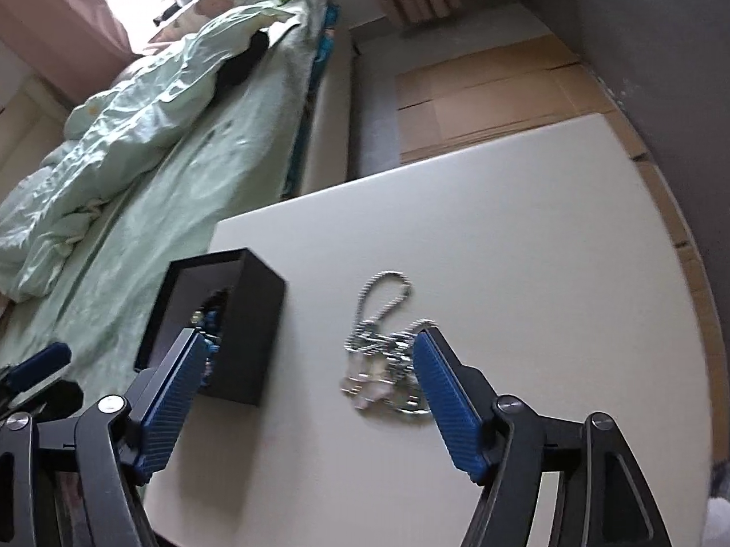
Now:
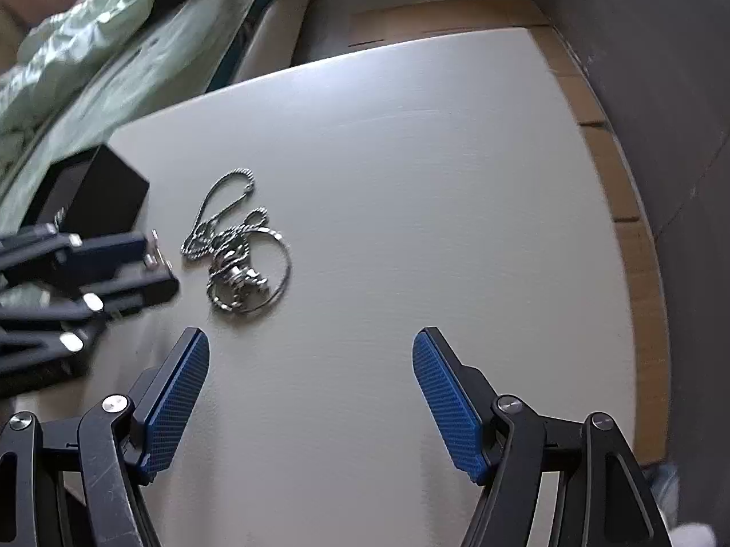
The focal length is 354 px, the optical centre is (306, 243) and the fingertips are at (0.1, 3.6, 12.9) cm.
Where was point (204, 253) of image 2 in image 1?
[375, 352]
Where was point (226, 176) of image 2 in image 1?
[379, 277]
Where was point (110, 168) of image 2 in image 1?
[255, 271]
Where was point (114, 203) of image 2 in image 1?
[259, 306]
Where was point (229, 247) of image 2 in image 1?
[403, 353]
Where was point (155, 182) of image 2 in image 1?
[292, 280]
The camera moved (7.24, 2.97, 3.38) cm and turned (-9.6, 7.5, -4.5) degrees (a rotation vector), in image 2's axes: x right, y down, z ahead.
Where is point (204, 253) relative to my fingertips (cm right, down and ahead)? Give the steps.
In image 1: (375, 352)
Lens distortion: small
Corrected for the turn = (375, 352) rotated by (9.6, -7.5, 4.5) degrees = (320, 292)
Shift in x = 320 - 204 = 116 px
Pixels from centre = 320 - 306 = 14 px
Depth = (focal length * move right - pixels from centre * move ahead) / shift = (354 * 7.24 - 14 * 3.38) / 116 = (2562.96 - 47.32) / 116 = 2515.64 / 116 = 21.7 cm
Right of the camera ≈ -6.4 cm
Down from the camera ≈ 0.6 cm
From the fingertips = (right, down, depth) - fingertips = (-6.4, 0.6, 21.7) - (0.1, 3.6, 12.9) = (-6.5, -3.0, 8.8) cm
Between the fingers? no
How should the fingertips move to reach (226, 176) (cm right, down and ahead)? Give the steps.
In image 1: (379, 277)
Lens distortion: small
Corrected for the turn = (379, 277) rotated by (9.6, -7.5, 4.5) degrees = (331, 221)
Shift in x = 331 - 226 = 105 px
Pixels from centre = 331 - 306 = 25 px
Depth = (focal length * move right - pixels from centre * move ahead) / shift = (354 * 7.24 - 25 * 3.38) / 105 = (2562.96 - 84.5) / 105 = 2478.46 / 105 = 23.6 cm
Right of the camera ≈ -5.5 cm
Down from the camera ≈ -4.6 cm
From the fingertips = (right, down, depth) - fingertips = (-5.5, -4.6, 23.6) - (0.1, 3.6, 12.9) = (-5.6, -8.2, 10.7) cm
Between the fingers? no
